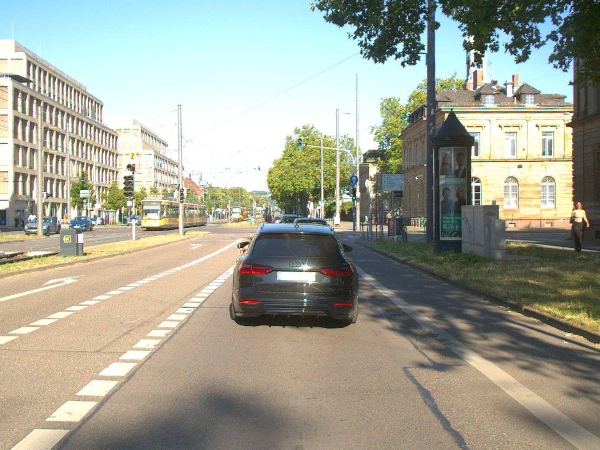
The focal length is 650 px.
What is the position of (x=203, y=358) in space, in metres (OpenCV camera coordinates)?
(-1.05, 1.38, 7.07)

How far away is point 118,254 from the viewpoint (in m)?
23.1

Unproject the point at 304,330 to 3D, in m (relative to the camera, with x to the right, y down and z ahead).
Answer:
(0.06, 1.39, 8.94)

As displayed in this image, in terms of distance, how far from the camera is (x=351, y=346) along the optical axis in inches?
312

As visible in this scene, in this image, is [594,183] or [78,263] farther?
[594,183]

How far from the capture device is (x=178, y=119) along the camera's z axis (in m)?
44.6

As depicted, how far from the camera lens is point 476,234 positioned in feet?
70.2

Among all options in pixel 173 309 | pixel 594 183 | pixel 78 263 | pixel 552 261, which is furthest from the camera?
pixel 594 183

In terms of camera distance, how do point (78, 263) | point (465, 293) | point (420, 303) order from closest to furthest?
point (420, 303), point (465, 293), point (78, 263)

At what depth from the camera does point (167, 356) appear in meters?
7.19

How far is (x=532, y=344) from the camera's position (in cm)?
824

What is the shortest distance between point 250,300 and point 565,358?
3.93 metres

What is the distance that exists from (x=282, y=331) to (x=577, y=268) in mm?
9481

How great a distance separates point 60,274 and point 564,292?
38.1ft

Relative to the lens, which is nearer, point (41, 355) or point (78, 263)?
point (41, 355)

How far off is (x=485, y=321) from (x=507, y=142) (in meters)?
52.1

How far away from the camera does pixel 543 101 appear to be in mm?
59979

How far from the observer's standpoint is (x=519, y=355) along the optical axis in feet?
24.9

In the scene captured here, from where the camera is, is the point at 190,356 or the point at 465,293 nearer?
the point at 190,356

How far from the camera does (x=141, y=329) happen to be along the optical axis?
28.8ft

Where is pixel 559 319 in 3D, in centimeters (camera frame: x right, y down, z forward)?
(387, 135, 974)

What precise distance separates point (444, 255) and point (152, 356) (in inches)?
596

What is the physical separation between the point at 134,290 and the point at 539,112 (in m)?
53.2
